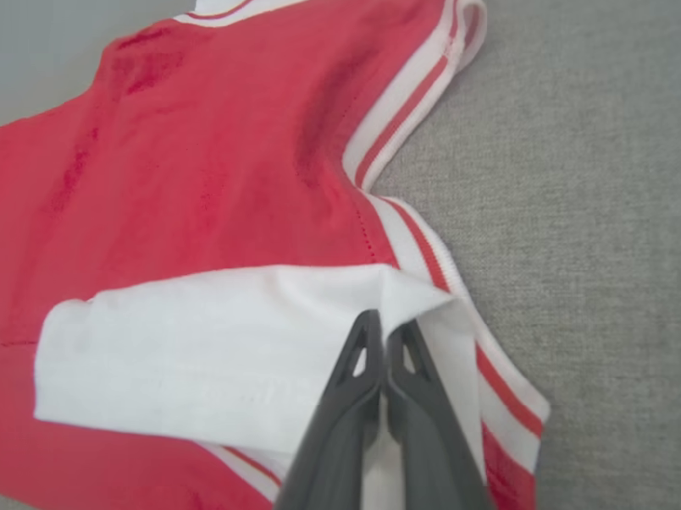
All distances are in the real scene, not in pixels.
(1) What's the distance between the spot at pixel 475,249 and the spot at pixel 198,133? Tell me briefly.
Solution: Roughly 5.7 in.
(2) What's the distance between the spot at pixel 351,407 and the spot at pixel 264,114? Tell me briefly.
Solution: Roughly 5.3 in.
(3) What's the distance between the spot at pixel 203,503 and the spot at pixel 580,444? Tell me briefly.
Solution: Roughly 4.4 in.
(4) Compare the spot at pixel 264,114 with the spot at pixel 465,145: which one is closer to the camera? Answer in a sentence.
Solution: The spot at pixel 465,145 is the nearer one.
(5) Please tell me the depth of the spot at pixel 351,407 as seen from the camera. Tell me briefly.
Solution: Approximately 2.9 in.
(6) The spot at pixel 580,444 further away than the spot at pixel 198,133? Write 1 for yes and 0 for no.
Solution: 0
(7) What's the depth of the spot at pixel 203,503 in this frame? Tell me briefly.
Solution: 5.1 in from the camera.
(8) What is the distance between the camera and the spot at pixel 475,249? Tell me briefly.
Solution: Estimated at 4.6 in.
